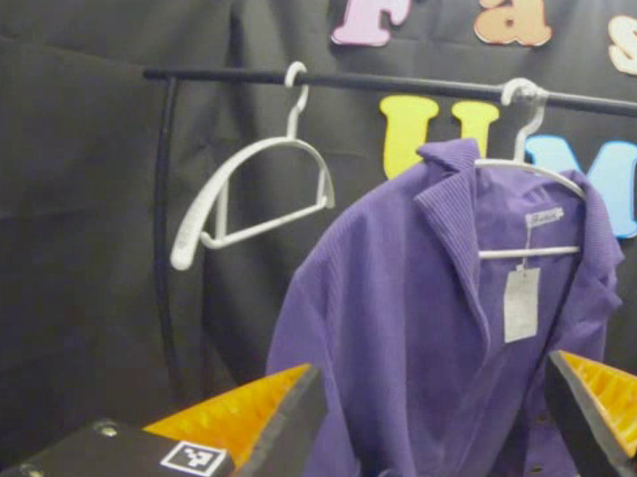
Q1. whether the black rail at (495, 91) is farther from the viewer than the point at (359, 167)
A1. No.

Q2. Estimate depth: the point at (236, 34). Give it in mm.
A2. 1149 mm.

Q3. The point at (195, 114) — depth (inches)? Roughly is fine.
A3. 42 in.

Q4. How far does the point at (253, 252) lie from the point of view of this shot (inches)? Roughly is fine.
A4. 46 in.

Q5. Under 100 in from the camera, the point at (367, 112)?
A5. Yes.

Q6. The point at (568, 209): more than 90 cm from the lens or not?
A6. No.

